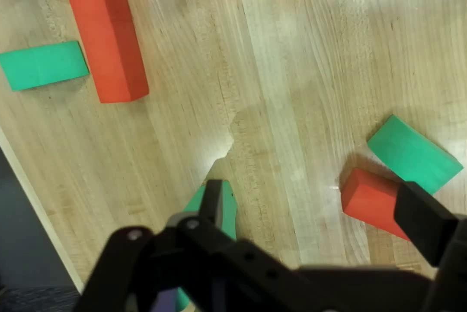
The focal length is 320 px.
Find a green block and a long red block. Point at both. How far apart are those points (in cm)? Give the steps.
Green block: at (420, 163), depth ≈ 27.6 cm
Long red block: at (101, 15), depth ≈ 28.6 cm
Offset across the image ≈ 31.2 cm
Depth offset = 28.6 − 27.6 = 1.0 cm
Total distance = √(offset across the image² + depth offset²) = √(31.2² + 1.0²) = 31.2 cm
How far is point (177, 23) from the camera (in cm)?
31.4
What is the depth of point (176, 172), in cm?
38.3
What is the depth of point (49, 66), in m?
0.325
